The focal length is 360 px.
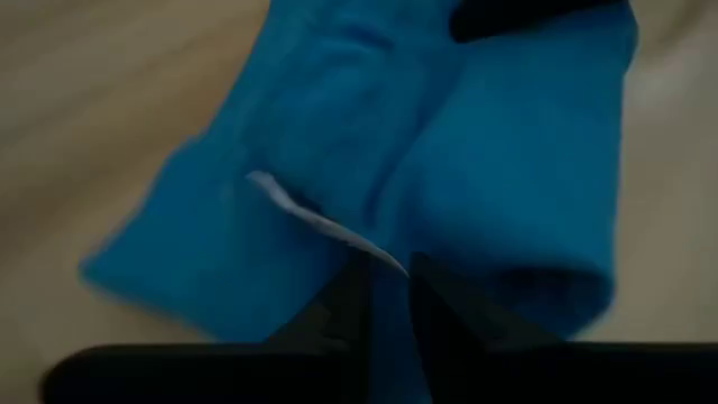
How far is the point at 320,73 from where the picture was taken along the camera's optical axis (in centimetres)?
16.3

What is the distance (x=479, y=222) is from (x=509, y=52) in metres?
0.097

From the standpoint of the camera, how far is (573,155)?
0.502 feet

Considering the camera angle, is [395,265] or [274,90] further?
[274,90]

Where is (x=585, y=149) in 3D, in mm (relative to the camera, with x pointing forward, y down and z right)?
(155, -24, 96)

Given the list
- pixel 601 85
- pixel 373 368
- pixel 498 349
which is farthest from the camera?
pixel 601 85

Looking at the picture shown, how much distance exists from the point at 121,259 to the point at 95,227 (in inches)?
0.73

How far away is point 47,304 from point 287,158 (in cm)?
9.1

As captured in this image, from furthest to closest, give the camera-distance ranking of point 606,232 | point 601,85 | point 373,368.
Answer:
point 601,85 > point 606,232 > point 373,368

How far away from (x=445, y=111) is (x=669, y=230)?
0.108 m

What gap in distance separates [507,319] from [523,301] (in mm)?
67

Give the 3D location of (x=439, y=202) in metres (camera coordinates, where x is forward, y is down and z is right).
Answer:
(0.133, -0.001, 0.028)

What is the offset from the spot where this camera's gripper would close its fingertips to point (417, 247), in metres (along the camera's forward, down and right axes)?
(0.020, -0.004, 0.010)

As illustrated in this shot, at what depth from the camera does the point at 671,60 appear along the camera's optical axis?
20.7cm

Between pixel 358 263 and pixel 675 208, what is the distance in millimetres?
155

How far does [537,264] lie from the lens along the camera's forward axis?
12.5 centimetres

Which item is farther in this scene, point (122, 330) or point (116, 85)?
point (116, 85)

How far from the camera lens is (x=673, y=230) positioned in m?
0.154

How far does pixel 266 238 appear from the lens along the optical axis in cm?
12.8

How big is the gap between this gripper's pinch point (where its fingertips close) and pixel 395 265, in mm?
13

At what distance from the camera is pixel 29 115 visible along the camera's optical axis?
5.61 inches

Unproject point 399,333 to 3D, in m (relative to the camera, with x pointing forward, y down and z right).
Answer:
(0.115, 0.041, 0.012)

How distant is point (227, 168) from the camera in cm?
13.8

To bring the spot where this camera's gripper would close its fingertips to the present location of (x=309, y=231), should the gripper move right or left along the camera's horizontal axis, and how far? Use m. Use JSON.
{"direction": "left", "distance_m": 0.029}

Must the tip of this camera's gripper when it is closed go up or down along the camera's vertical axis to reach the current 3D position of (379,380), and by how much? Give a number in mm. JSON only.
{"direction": "down", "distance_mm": 34}

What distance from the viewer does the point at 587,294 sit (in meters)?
0.129

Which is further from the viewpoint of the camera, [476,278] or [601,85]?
[601,85]
